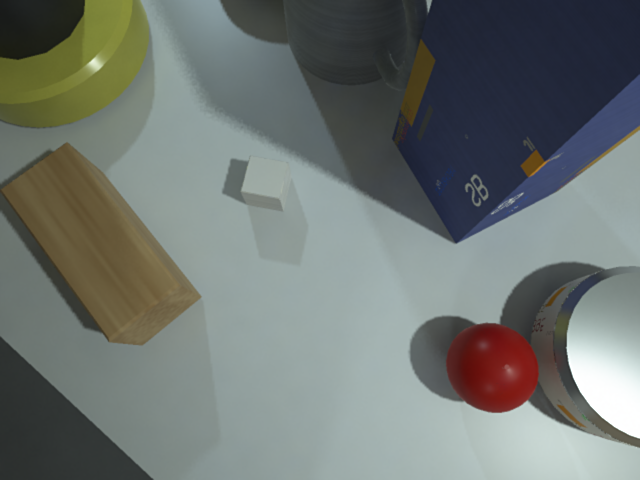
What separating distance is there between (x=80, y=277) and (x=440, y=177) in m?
0.186

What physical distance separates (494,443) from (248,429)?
0.128 meters

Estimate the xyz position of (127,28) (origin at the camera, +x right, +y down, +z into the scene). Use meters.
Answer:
(-0.112, -0.123, 0.273)

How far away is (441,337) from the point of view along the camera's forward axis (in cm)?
25.6

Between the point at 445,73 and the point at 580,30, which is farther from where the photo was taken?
the point at 445,73

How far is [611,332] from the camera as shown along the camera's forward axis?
0.221m

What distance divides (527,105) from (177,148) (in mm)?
205

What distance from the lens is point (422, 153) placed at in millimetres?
252

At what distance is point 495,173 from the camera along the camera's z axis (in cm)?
19.2

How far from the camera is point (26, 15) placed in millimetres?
241

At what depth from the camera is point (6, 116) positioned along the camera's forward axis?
278 millimetres

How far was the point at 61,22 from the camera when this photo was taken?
0.847 ft

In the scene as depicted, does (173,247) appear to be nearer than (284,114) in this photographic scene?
Yes

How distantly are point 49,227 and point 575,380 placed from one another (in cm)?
26.1

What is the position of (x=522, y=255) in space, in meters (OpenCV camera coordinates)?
(0.115, 0.009, 0.267)

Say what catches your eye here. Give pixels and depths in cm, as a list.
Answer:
- block (100,247): 22.7 cm

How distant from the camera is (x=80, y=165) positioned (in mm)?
238

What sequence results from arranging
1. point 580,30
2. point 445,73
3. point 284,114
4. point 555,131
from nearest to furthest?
1. point 580,30
2. point 555,131
3. point 445,73
4. point 284,114
